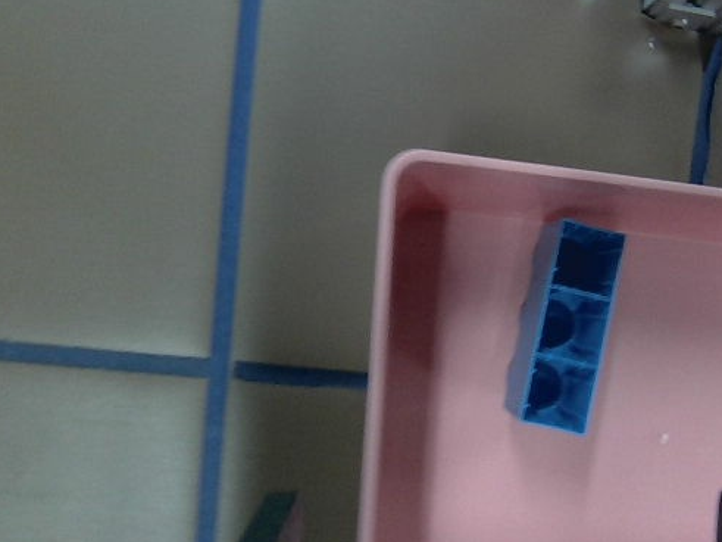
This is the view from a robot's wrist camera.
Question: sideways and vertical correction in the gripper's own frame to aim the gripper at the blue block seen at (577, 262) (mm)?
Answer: right: 43 millimetres, then up: 35 millimetres

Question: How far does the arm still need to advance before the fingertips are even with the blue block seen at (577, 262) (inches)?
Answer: 7.0 inches

